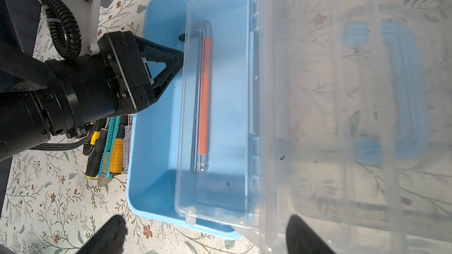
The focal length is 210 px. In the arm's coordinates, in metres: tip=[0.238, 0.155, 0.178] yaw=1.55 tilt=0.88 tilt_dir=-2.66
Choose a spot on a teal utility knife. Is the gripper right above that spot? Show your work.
Teal utility knife: at (110, 151)
Going straight down, the gripper lands at: (280, 192)
Error right in the picture ≈ -0.277 m
Error up in the picture ≈ 0.054 m
Picture right, in the arm's axes = (cos(yaw), sin(yaw)) = (cos(1.55), sin(1.55)) = (0.021, 1.000)
Picture up, in the arm's axes = (-sin(yaw), cos(yaw)) = (-1.000, 0.021)
Move = error right * picture right + error up * picture up = -0.277 * (0.021, 1.000) + 0.054 * (-1.000, 0.021) = (-0.060, -0.276) m
Target = tip + move = (0.238, 0.155) + (-0.060, -0.276) = (0.178, -0.121) m
Length of the move = sqrt((-0.060)^2 + (-0.276)^2) = 0.282 m
Lined up (within 0.02 m)? 0.282 >= 0.02, so no
